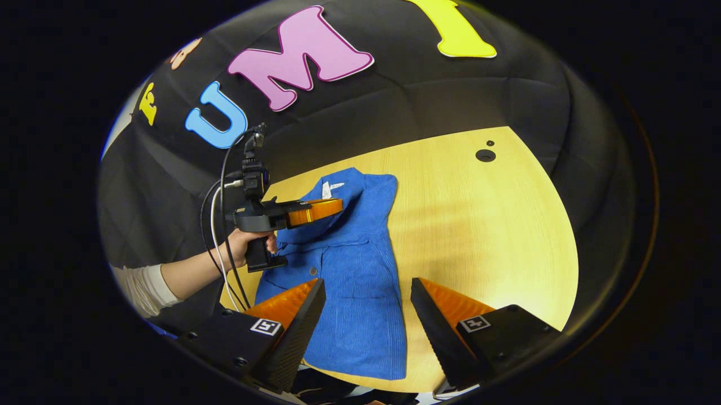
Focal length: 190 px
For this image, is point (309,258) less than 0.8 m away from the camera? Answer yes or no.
yes
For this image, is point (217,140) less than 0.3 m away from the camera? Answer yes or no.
no
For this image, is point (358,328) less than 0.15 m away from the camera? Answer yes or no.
no
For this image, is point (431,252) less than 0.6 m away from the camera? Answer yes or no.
yes
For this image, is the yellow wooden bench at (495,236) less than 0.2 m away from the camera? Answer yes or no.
no
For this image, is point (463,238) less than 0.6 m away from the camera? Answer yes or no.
yes
